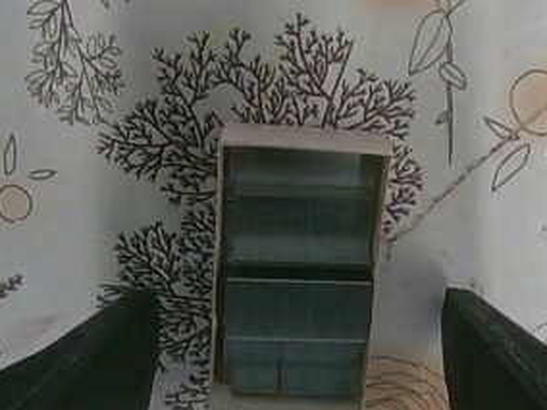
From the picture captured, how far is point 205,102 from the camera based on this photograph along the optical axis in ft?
0.462

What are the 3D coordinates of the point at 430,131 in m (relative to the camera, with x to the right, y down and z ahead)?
(0.029, -0.014, 0.141)

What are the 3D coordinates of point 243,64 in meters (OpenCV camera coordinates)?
(-0.005, -0.026, 0.138)

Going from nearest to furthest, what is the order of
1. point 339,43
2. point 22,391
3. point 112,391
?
1. point 22,391
2. point 112,391
3. point 339,43

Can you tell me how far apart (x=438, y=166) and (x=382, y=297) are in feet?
0.095

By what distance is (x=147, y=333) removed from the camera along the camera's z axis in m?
0.139

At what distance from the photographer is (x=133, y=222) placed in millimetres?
149

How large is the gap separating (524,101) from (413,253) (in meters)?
0.036

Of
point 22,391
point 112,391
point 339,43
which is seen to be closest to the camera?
point 22,391

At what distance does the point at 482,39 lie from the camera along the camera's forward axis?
0.444 feet

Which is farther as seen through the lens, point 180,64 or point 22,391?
point 180,64

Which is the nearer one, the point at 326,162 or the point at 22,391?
the point at 22,391

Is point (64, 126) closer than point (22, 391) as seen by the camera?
No

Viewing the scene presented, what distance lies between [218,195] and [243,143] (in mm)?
11

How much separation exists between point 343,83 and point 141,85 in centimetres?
3.7

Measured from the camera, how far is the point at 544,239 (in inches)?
5.79

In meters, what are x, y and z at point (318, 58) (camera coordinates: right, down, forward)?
(0.008, -0.027, 0.138)

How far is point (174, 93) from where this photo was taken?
140 mm

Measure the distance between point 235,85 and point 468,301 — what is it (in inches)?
2.26

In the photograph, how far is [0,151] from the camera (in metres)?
0.145

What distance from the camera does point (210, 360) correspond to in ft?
0.498

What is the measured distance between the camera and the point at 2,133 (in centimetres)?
14.4

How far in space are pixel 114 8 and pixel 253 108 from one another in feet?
0.100
